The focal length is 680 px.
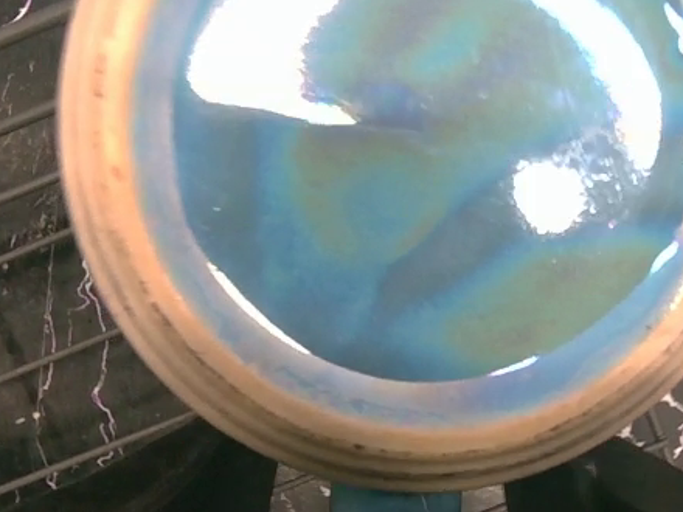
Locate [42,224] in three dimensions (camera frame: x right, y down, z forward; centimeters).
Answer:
(-9.2, -0.9, 21.8)

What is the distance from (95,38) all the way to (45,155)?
15.9 cm

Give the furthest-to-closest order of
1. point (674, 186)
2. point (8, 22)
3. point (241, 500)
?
1. point (8, 22)
2. point (241, 500)
3. point (674, 186)

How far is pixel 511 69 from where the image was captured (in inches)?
2.83

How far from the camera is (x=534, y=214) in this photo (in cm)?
7.2

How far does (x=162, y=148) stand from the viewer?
2.88 inches

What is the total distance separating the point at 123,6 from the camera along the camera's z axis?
72 mm

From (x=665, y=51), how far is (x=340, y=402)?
0.169 ft

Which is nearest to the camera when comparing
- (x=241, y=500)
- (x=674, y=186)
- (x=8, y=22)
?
(x=674, y=186)

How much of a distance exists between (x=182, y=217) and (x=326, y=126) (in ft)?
0.060

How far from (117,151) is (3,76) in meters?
0.171

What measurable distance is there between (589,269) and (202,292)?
0.138 feet

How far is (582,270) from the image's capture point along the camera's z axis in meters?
0.072

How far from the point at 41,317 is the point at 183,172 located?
167 mm

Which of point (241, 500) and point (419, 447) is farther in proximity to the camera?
point (241, 500)

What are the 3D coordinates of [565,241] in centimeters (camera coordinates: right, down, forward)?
(2.5, -0.2, 7.2)

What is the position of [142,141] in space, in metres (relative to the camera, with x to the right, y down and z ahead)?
(-0.021, -0.012, 0.073)

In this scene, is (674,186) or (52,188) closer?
(674,186)

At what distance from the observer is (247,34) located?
0.238 feet

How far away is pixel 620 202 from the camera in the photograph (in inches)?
2.81

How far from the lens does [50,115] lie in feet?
0.712

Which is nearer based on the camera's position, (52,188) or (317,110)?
(317,110)

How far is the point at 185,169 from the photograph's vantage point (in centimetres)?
7.3
